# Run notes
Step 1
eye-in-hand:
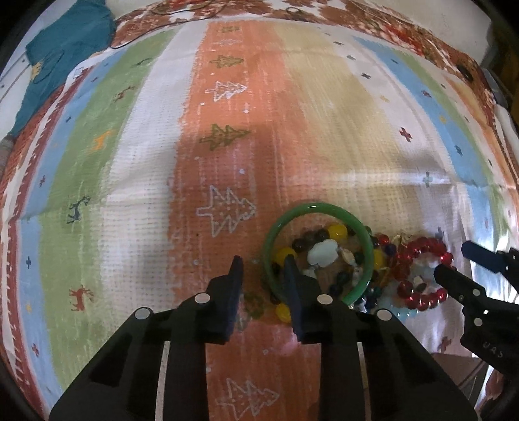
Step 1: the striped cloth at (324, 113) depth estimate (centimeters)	17.0
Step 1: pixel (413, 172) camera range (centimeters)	15.1
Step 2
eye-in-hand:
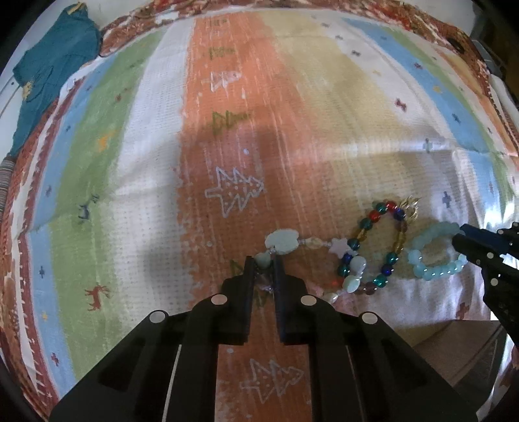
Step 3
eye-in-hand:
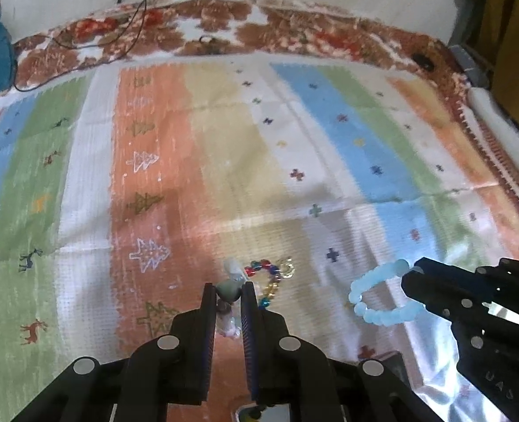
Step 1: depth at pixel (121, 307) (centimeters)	10.6
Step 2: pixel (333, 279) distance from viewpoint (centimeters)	12.2
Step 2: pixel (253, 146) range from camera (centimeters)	14.9
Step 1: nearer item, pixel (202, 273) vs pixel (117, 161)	pixel (202, 273)
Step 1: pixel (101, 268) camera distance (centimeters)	11.3
